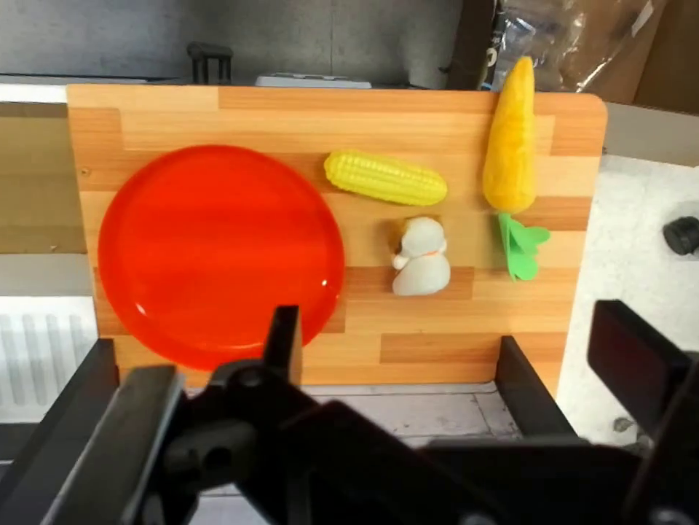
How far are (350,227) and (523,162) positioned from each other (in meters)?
0.136

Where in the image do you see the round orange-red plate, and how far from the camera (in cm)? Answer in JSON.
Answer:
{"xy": [220, 254], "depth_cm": 42.1}

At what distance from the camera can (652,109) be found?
0.600m

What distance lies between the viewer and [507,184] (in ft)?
1.229

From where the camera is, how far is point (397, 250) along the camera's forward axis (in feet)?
1.332

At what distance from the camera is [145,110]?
38.2 centimetres

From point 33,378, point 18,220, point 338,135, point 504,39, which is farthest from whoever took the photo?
point 504,39

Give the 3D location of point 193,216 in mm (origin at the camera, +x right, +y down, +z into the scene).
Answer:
(-119, -35, 410)

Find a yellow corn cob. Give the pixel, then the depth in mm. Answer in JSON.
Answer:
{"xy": [384, 177], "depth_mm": 378}

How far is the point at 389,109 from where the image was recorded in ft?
1.277

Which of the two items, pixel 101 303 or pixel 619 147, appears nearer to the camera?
pixel 101 303

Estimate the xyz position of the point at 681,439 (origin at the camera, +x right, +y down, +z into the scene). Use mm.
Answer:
(55, 29, 88)

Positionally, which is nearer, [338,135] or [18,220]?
[338,135]

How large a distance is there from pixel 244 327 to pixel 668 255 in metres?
0.942

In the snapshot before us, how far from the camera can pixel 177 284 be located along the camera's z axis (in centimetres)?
42.4

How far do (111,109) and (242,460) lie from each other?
13.26 inches

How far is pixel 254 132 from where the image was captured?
0.391 m

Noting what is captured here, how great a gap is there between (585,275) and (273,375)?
3.465 ft

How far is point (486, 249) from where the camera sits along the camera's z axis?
428 millimetres
